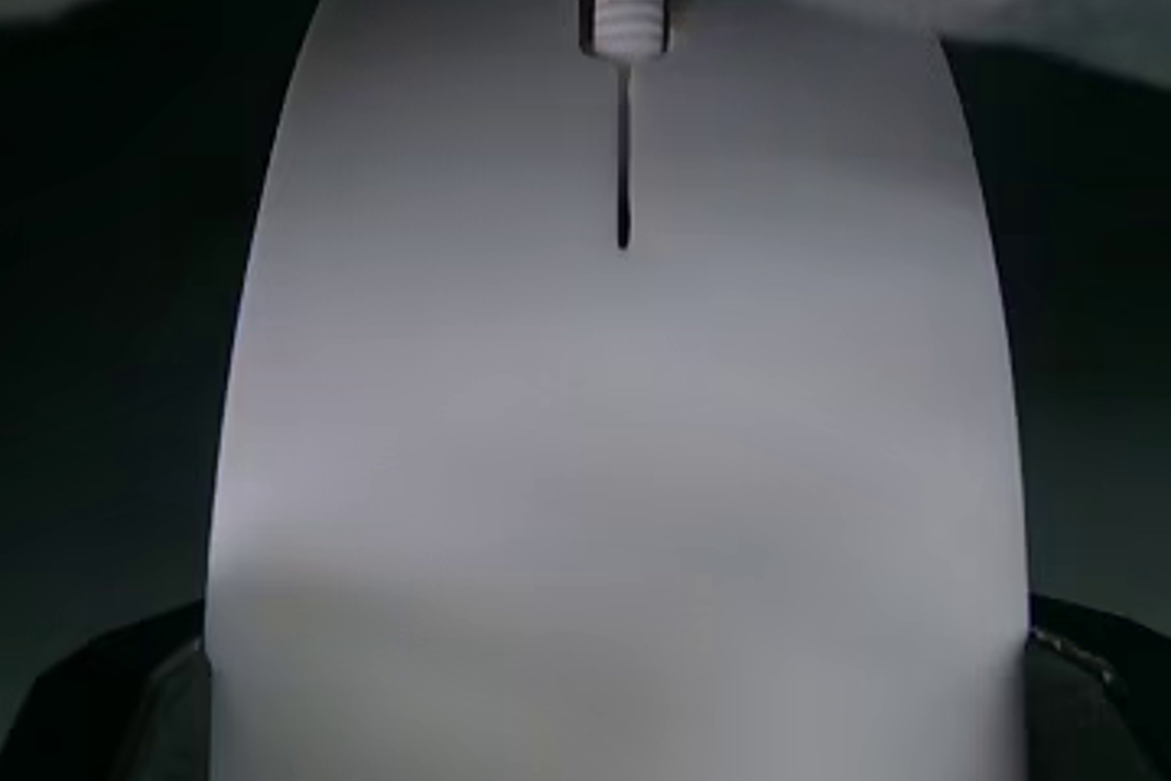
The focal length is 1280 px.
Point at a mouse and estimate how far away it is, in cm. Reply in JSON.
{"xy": [616, 551], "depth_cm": 8.3}
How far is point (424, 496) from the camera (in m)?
0.084
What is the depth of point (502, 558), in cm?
8.3
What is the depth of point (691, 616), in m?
0.081
